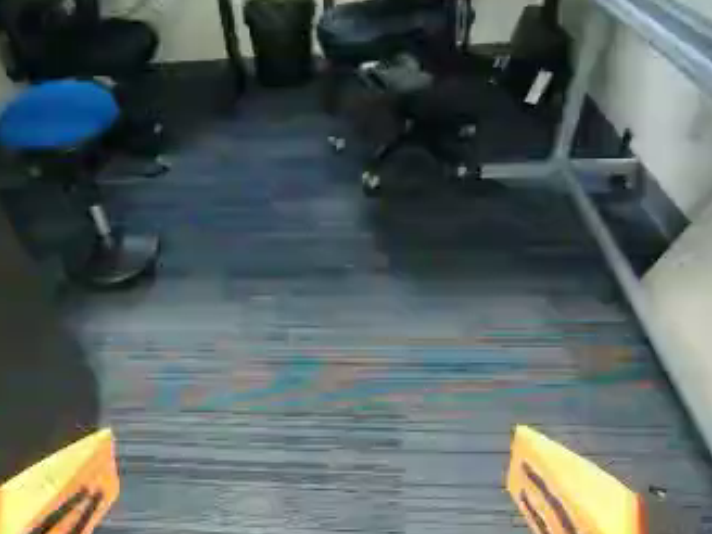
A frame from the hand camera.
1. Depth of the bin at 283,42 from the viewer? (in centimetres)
Around 285 centimetres.
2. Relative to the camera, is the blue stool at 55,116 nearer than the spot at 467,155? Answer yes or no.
Yes.
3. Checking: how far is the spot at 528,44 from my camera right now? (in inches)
The spot at 528,44 sits about 106 inches away.
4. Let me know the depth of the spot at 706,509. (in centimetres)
Maybe 108 centimetres.
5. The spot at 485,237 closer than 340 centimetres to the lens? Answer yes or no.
Yes.
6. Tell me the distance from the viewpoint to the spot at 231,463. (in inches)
45 inches, roughly.
